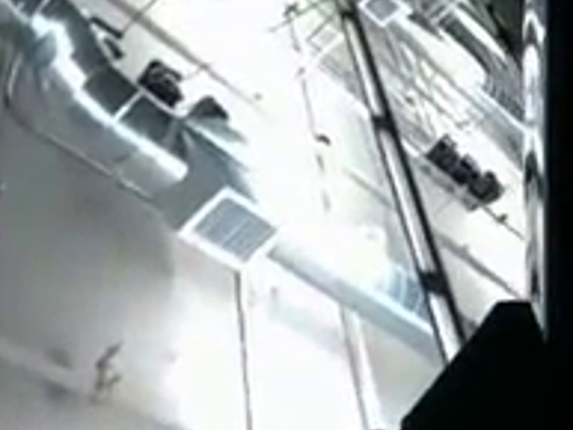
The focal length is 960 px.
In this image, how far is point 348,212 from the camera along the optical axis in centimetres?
488.7

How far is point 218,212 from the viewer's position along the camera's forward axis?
4.379m

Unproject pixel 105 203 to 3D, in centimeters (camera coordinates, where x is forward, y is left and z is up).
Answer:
(404.7, 68.9, 5.2)

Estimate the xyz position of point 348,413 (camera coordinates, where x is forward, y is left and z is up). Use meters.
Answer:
(4.416, -0.295, -0.896)

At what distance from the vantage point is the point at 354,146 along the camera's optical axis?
5.193 m

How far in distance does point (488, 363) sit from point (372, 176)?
5.108 m

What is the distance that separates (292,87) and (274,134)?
1.173 feet

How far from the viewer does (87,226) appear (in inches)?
153.84

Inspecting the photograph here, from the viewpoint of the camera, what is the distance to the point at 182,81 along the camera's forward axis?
4558mm

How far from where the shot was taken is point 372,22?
524.3 cm

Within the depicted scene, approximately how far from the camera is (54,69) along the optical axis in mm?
4190

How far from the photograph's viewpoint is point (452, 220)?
5302 millimetres

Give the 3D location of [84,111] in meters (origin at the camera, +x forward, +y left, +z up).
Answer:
(4.238, 0.808, 0.436)

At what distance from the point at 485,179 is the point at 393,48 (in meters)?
0.884

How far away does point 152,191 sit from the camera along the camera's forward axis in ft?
14.436

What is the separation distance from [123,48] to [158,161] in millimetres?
540

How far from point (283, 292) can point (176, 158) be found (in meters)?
0.798
